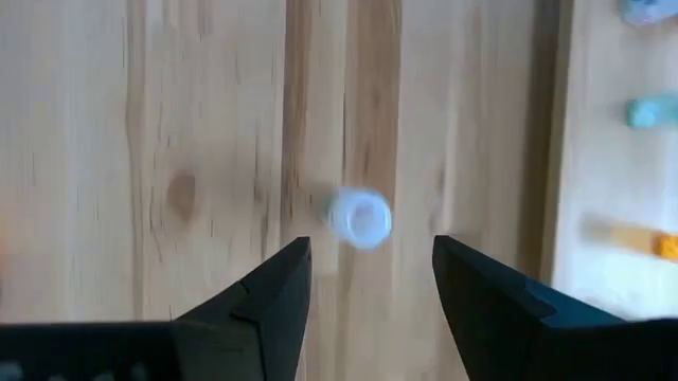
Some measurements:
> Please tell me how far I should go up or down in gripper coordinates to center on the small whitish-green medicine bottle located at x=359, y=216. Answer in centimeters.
Down: 5 cm
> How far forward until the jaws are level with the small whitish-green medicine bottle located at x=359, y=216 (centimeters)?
14 cm
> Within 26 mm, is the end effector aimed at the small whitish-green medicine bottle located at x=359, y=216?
Nope
